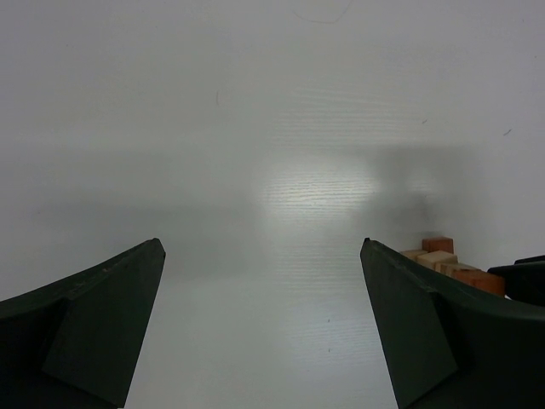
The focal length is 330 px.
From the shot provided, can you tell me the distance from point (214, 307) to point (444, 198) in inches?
11.30

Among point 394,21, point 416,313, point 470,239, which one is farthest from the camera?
point 470,239

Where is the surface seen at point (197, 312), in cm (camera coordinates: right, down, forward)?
(-8.3, 11.4, 35.5)

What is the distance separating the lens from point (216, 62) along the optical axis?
345mm

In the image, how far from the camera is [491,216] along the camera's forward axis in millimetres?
393

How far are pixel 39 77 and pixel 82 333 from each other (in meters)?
0.339

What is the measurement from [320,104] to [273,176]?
0.094m

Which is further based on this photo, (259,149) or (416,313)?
(259,149)

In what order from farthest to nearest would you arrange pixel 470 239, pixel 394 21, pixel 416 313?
pixel 470 239 → pixel 394 21 → pixel 416 313

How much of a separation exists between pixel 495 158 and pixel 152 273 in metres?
0.409

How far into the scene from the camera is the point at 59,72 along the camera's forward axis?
32.7cm

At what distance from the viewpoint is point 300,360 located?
14.64 inches

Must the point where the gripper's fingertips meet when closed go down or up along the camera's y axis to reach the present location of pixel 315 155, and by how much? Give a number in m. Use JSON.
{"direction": "up", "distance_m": 0.072}

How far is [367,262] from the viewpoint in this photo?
0.453ft

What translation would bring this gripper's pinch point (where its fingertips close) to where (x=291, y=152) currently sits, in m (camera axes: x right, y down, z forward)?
(0.024, -0.075, 0.210)

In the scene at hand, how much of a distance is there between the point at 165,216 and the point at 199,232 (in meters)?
0.038

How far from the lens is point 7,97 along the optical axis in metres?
0.322

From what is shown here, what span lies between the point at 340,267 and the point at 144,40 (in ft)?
1.036

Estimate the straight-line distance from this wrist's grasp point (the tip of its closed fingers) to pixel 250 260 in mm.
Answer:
215

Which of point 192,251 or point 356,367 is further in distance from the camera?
point 356,367

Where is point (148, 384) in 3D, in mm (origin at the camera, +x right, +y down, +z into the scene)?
(-135, 191, 352)

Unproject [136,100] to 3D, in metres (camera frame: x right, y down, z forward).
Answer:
(-0.141, -0.107, 0.337)

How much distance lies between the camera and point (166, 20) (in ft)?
1.106

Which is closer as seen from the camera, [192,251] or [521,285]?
[521,285]

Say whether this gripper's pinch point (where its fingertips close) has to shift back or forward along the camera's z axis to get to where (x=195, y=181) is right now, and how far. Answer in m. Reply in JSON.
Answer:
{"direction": "forward", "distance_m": 0.199}

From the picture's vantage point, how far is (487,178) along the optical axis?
39.0cm

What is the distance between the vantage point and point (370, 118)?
14.51 inches
